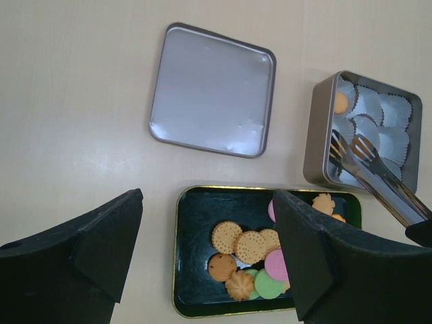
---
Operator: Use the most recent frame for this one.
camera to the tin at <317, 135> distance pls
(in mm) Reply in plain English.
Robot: 426 mm or so.
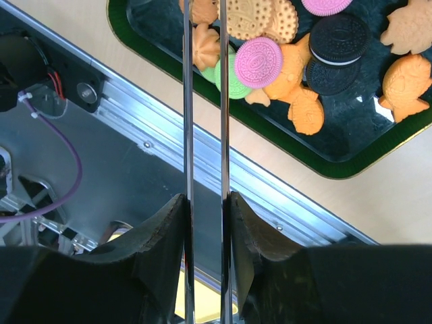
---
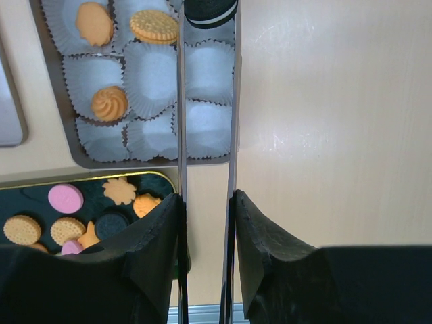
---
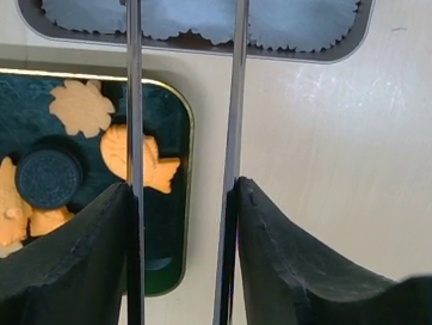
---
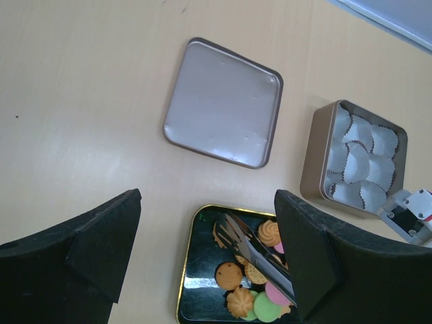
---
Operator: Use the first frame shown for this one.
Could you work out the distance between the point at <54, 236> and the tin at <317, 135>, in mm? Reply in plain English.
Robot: The distance is about 411 mm.
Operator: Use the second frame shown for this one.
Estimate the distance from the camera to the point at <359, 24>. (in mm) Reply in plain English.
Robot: About 205 mm from the camera.
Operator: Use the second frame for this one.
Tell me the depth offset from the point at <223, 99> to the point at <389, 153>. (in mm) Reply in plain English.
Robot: The point at <389, 153> sits 138 mm further back.
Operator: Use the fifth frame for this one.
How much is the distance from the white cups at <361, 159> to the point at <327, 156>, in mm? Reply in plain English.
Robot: Roughly 112 mm.
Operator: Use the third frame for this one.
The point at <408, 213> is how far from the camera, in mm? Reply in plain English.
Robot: It's 385 mm away.
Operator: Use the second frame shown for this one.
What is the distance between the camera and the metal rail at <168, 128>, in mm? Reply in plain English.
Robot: 365 mm, roughly.
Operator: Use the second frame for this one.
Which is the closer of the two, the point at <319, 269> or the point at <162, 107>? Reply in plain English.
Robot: The point at <319, 269>, it seems.
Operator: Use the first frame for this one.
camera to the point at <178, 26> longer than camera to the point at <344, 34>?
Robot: No
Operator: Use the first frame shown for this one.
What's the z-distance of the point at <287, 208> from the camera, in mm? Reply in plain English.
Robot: About 120 mm.
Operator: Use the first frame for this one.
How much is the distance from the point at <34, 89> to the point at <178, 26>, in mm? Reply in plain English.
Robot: Just about 226 mm.
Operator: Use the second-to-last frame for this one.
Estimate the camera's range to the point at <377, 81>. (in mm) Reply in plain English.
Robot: Close to 308 mm.
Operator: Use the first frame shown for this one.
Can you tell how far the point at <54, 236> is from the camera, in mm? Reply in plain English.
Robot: It's about 83 mm away.
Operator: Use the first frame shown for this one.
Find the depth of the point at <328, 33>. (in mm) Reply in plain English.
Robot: It's roughly 485 mm from the lens.
